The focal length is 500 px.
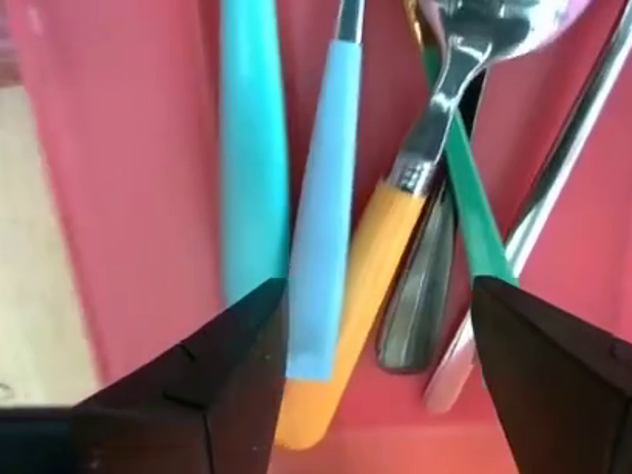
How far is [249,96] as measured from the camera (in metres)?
0.119

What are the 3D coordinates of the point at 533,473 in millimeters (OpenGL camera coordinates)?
(39, -42, -88)

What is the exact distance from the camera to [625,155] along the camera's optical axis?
135 millimetres

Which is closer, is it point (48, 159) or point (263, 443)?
point (263, 443)

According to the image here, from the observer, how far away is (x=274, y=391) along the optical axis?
9.3 cm

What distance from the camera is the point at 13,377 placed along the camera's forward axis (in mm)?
171

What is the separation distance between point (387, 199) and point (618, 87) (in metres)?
0.070

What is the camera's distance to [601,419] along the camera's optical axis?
0.067 metres

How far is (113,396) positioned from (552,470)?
0.228 ft

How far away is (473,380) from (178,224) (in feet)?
0.347

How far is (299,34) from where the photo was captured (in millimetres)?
124

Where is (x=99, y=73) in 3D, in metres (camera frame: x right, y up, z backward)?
(-0.056, 0.043, -0.133)

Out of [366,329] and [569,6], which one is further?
[366,329]

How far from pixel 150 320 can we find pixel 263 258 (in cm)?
5.3

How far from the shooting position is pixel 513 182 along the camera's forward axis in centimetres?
13.7

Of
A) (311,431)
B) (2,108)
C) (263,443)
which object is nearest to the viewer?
(263,443)

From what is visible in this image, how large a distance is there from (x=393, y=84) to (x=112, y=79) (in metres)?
0.074

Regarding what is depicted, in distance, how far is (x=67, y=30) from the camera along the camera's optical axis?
129 millimetres

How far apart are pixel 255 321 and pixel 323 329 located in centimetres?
5.0

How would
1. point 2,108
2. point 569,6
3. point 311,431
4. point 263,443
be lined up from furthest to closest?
point 311,431 > point 2,108 > point 569,6 > point 263,443

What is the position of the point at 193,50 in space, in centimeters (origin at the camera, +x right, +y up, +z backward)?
(-3.1, 4.8, -13.0)

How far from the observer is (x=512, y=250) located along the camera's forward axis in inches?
5.52

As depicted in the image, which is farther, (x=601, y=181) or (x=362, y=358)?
(x=362, y=358)
